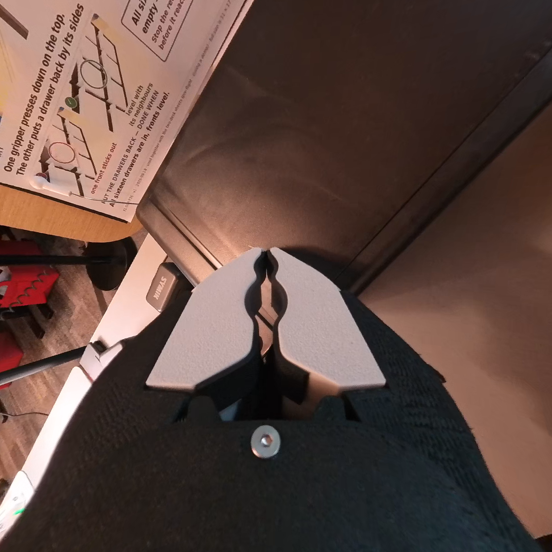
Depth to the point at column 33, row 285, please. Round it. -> 1.59 metres
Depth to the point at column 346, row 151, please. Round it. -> 0.13 metres
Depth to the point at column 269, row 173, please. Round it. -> 0.14 metres
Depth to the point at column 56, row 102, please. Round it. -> 0.17 metres
